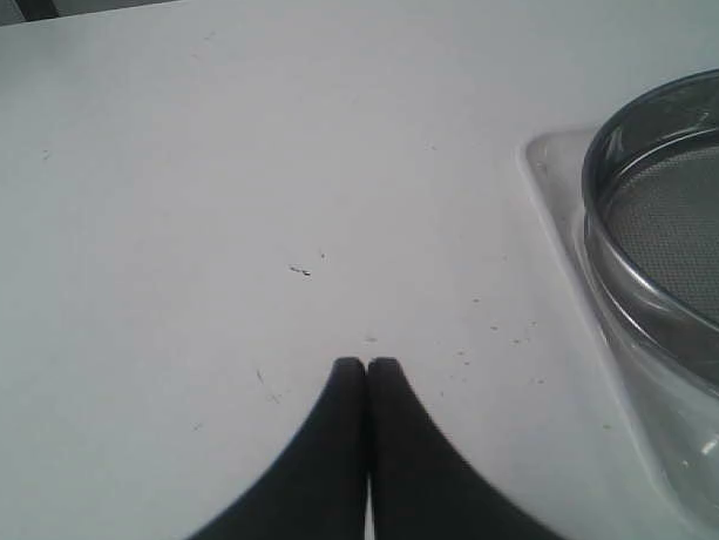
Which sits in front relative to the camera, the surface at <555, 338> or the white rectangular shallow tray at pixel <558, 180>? the surface at <555, 338>
